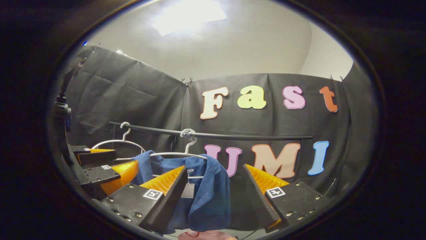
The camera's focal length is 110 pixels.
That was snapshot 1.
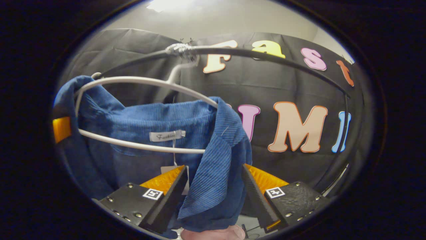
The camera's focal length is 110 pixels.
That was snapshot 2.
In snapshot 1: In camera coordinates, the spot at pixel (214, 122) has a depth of 35 inches.
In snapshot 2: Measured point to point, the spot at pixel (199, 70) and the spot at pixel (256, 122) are 23 inches apart.
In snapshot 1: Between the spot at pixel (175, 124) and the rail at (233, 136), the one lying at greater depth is the spot at pixel (175, 124).
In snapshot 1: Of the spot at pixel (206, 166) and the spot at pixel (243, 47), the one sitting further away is the spot at pixel (243, 47).
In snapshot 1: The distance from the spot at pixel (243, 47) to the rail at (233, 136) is 49 inches.
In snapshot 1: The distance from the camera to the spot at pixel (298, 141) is 21 inches.
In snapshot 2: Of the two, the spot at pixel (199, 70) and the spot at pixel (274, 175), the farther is the spot at pixel (199, 70).
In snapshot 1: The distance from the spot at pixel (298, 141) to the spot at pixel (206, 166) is 25 inches.
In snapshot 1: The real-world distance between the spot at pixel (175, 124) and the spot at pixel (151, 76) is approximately 24 inches.
